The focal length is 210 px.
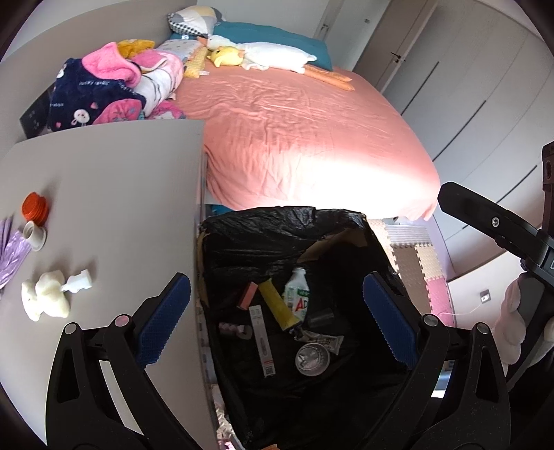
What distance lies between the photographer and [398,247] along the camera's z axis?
129.7cm

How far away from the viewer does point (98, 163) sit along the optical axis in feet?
0.682

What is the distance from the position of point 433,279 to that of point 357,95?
149.9 centimetres

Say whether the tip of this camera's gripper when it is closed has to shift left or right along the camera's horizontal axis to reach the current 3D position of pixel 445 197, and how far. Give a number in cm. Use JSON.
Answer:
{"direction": "right", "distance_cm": 10.2}

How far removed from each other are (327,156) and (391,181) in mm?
403

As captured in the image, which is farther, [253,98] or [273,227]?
[253,98]

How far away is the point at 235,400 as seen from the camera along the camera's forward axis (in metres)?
0.194

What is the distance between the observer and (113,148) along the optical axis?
0.743 feet

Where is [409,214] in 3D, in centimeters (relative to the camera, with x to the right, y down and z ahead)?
(92.0, -3.6, 128.4)

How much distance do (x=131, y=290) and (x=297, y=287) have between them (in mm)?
380

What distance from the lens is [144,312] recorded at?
6.9 cm

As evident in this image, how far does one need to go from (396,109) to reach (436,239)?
5.192 ft

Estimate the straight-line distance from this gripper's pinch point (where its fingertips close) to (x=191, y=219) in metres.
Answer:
0.130

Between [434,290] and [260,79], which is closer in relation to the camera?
[260,79]

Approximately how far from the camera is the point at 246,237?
36.4 centimetres

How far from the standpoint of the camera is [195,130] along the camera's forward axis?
285mm

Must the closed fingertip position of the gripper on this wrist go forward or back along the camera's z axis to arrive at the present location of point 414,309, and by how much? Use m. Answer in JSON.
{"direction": "back", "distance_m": 0.060}

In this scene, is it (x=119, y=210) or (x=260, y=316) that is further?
(x=260, y=316)

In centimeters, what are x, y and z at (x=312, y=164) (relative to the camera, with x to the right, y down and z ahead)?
(14.3, -22.3, 83.1)

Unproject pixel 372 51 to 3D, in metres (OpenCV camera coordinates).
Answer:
(1.314, -2.331, 2.040)

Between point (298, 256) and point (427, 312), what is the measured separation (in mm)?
1263

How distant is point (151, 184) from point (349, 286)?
17.34 inches

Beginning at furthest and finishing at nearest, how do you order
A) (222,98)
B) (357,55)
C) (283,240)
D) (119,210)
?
(357,55), (222,98), (283,240), (119,210)

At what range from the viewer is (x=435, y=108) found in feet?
4.839

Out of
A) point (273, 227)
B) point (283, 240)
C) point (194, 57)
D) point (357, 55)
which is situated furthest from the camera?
point (357, 55)

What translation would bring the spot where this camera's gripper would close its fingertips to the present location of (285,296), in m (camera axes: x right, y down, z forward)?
(0.018, 0.139, 0.332)

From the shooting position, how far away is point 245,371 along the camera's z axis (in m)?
0.366
